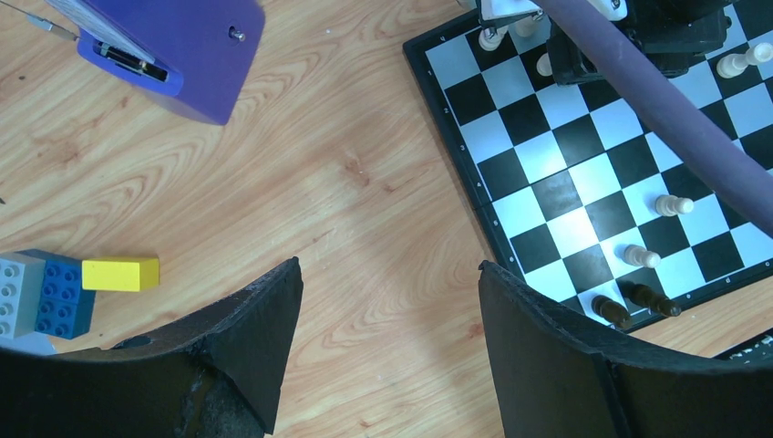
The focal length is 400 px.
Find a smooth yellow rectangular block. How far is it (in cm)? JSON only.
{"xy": [121, 274], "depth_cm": 32.2}
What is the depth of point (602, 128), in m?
0.303
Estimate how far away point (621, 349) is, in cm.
7.2
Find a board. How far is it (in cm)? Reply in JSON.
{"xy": [567, 169], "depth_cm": 30.7}
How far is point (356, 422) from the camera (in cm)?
34.7
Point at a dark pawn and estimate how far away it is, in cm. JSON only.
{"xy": [607, 307], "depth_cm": 29.3}
